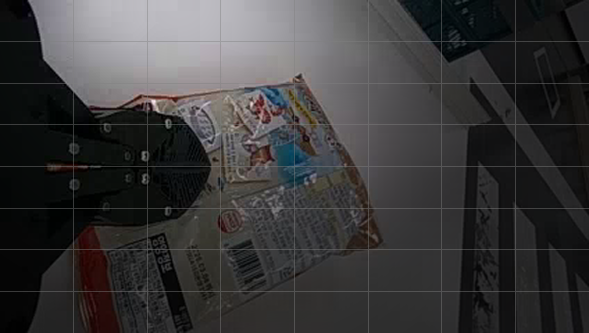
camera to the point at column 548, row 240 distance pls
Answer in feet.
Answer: 10.8
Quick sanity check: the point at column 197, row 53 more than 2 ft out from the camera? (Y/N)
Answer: N
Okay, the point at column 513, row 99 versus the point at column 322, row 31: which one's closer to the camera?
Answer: point at column 322, row 31
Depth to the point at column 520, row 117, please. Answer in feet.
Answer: 11.7
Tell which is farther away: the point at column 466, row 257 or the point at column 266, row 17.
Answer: point at column 466, row 257
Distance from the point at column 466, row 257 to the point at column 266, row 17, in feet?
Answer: 7.3
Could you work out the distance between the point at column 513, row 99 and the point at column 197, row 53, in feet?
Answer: 14.1
